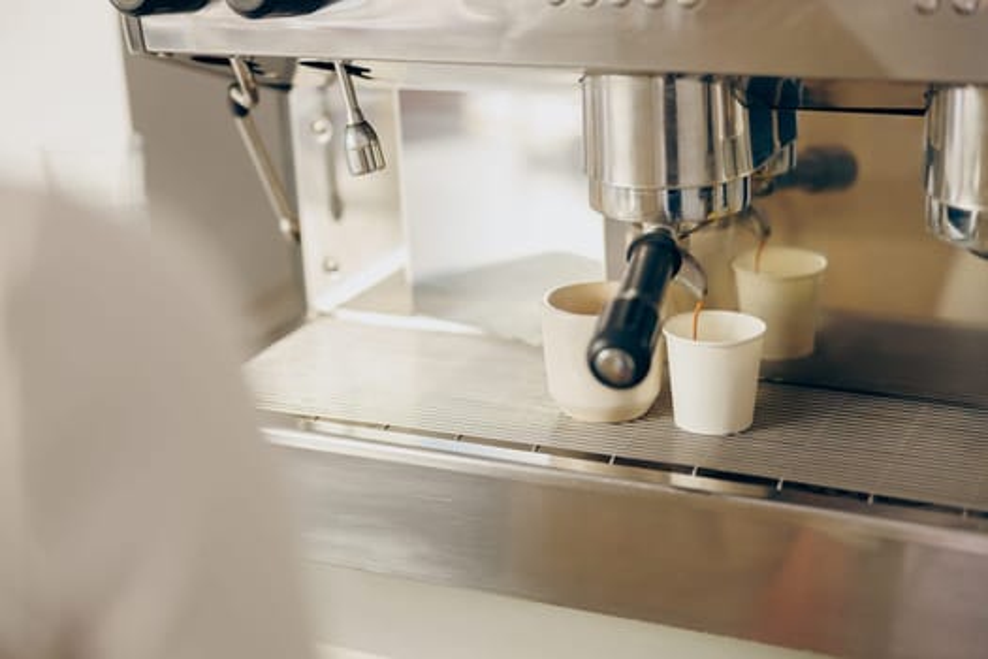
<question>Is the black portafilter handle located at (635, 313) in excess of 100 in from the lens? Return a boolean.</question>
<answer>False</answer>
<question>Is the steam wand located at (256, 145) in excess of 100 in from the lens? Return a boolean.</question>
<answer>False</answer>
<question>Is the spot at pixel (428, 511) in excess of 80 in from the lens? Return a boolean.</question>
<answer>False</answer>
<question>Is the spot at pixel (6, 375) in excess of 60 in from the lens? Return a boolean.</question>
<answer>False</answer>
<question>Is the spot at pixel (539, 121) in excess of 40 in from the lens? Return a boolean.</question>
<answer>True</answer>
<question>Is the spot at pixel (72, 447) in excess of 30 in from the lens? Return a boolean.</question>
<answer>True</answer>
